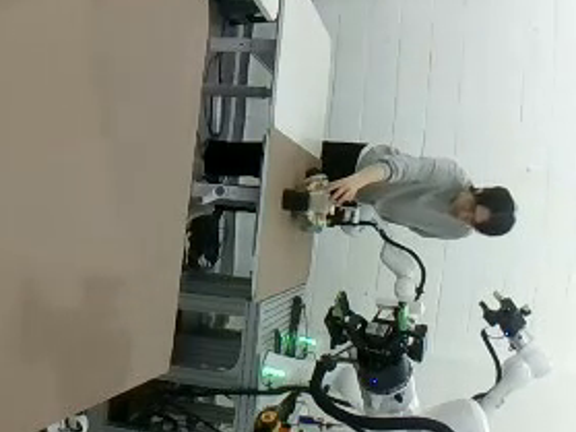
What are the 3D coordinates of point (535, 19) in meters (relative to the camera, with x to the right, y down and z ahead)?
(1.516, -1.235, 4.348)

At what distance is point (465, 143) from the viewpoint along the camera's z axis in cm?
432.1

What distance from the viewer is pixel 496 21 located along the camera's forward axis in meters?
4.384

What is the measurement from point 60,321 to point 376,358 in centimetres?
48.3

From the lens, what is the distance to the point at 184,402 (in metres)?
3.027

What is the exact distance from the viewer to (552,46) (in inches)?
169.77

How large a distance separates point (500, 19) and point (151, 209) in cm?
387.9

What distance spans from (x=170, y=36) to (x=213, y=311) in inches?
82.09

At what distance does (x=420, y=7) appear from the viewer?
447.3 centimetres

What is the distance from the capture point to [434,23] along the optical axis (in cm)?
444.4

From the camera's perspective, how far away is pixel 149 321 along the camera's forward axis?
1.047m

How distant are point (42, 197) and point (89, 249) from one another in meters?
0.132

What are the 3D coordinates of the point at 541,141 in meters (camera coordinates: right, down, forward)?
(1.495, -0.470, 4.250)

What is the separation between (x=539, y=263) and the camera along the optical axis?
13.639 feet

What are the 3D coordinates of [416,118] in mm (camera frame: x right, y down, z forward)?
(760, -587, 4391)

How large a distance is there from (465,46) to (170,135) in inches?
144.89

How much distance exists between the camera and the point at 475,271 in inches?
165.76

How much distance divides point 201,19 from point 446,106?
340.9 centimetres
